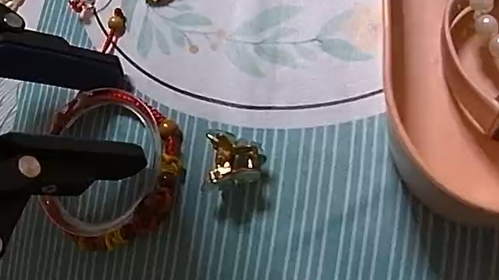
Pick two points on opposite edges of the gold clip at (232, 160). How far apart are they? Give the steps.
Real size ≈ 1.7 cm
Edge pixels: (212, 161), (265, 160)
Apparent size = √((265 - 212)² + (161 - 160)²) = 53 px
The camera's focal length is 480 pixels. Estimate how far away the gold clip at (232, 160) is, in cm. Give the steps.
Depth = focal length × real size / apparent size = 480 × 1.7 / 53 = 15.4 cm
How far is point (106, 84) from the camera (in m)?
0.184
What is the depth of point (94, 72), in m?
0.177
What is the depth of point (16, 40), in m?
0.152
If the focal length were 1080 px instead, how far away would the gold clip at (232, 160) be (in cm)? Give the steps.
Depth = focal length × real size / apparent size = 1080 × 1.7 / 53 = 34.6 cm
